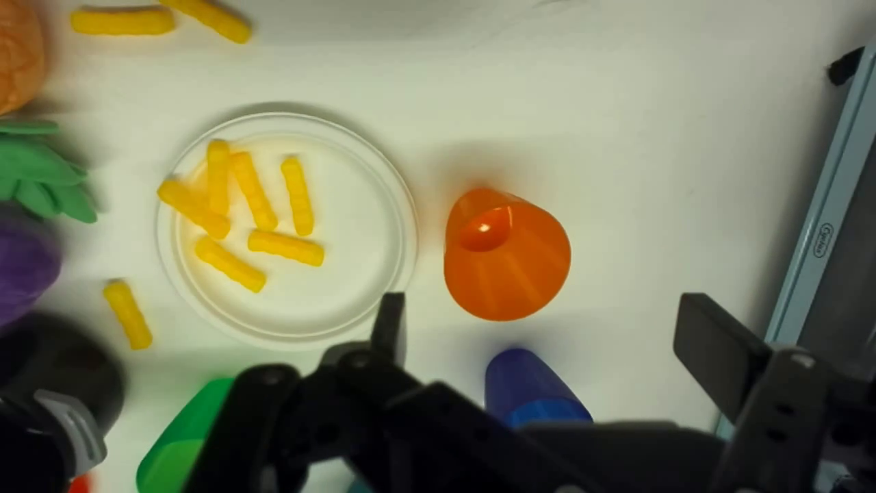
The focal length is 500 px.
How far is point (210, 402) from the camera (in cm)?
36.3
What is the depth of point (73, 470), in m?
0.319
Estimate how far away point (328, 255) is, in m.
0.372
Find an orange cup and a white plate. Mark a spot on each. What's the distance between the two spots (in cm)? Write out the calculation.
Orange cup: at (521, 274), depth ≈ 31.5 cm
White plate: at (356, 260), depth ≈ 37.6 cm
Difference in the image plane ≈ 11.3 cm
Depth difference = 37.6 - 31.5 = 6.1 cm
Total distance = sqrt(difference in the image plane^2 + depth difference^2) = sqrt(11.3^2 + 6.1^2) = 12.8 cm
